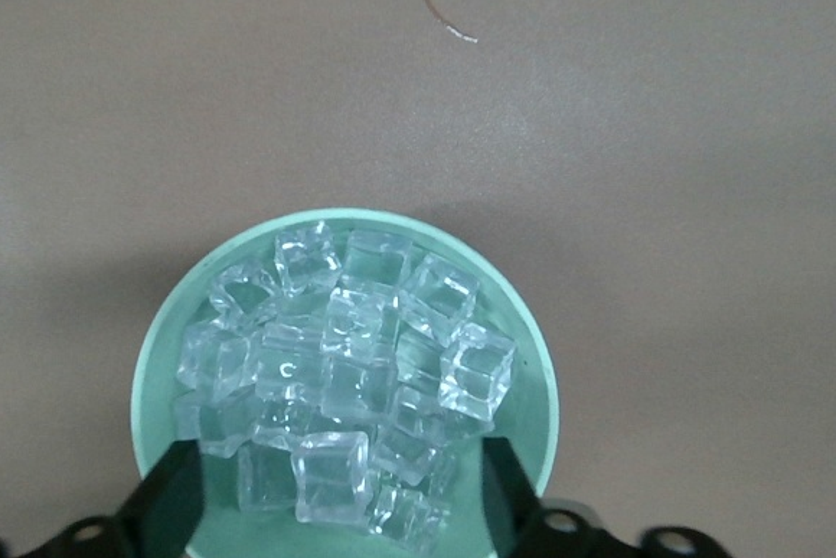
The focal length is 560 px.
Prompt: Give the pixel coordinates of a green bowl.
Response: (160, 368)

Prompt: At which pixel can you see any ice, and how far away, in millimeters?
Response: (346, 388), 191 millimeters

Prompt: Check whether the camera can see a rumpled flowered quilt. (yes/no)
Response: No

